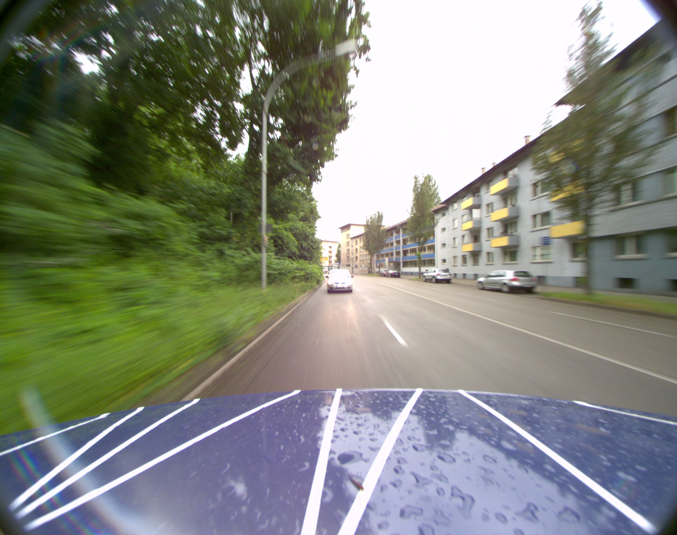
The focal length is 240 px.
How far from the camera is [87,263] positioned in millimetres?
5615

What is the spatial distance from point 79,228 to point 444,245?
4283 cm

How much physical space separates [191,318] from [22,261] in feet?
10.1

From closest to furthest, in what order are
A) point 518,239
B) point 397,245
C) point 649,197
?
point 649,197 < point 518,239 < point 397,245

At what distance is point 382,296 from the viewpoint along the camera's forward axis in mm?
14897

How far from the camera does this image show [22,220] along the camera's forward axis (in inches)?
159

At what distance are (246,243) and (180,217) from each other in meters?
3.52

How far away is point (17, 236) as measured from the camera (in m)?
3.91

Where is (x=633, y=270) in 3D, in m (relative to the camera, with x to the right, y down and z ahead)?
(15.37, 0.03, 12.44)

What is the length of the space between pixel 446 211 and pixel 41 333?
143 feet

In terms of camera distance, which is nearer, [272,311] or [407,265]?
[272,311]

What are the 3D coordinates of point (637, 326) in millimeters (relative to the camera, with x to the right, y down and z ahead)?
(9092, 1715, 7248)

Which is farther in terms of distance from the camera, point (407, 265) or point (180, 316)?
point (407, 265)

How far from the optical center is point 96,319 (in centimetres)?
442

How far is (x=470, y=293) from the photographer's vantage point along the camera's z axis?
1718cm

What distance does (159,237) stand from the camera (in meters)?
7.28

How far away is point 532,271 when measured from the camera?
20.4 m

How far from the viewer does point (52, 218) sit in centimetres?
566

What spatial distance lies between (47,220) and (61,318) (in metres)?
2.52

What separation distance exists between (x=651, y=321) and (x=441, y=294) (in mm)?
9196

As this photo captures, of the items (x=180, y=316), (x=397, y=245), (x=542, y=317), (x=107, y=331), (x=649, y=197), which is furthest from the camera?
(x=397, y=245)

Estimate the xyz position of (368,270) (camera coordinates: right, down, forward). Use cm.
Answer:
(903, 12, 7486)
